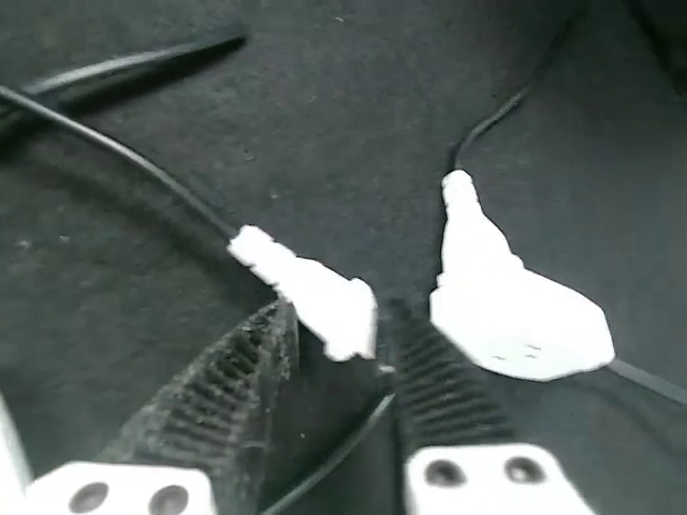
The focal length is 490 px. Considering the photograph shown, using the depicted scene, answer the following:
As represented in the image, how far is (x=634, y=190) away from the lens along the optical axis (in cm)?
20.8

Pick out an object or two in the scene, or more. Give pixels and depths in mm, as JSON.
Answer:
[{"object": "white outlet socket", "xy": [516, 314], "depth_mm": 132}, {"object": "white two-prong plug", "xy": [306, 285], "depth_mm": 122}]

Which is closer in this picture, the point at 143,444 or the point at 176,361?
the point at 143,444

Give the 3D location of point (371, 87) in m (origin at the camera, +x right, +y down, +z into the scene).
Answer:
(0.011, -0.053, 0.158)

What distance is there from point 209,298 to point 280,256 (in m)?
0.020

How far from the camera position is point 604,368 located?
178 millimetres

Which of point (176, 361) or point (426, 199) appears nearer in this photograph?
point (176, 361)

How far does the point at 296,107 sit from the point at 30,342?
0.091 m

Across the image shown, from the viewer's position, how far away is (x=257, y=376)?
99 mm

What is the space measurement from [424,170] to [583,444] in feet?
0.354

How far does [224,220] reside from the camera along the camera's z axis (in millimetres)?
128

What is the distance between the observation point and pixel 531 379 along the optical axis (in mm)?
163

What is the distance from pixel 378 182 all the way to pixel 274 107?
0.126 feet

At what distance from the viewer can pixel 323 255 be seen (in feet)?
0.453

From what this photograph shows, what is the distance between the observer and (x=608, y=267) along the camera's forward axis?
0.191 m

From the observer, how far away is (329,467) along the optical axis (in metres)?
0.126

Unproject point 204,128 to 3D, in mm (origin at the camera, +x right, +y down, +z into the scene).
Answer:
(-35, -33, 130)

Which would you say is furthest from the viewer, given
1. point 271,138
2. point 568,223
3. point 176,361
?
point 568,223
